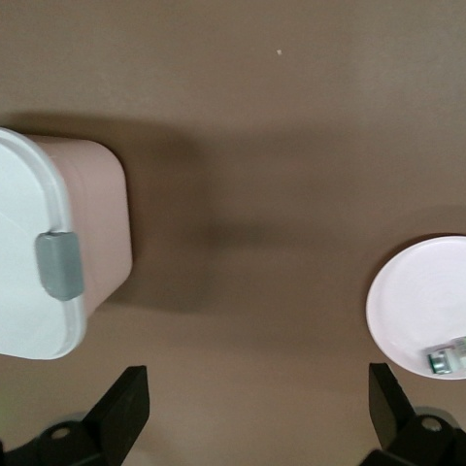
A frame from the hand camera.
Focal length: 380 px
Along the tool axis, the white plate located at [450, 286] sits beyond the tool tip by 26.1 centimeters.
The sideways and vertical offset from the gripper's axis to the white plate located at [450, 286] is 20.5 centimeters to the right and 3.1 centimeters down.
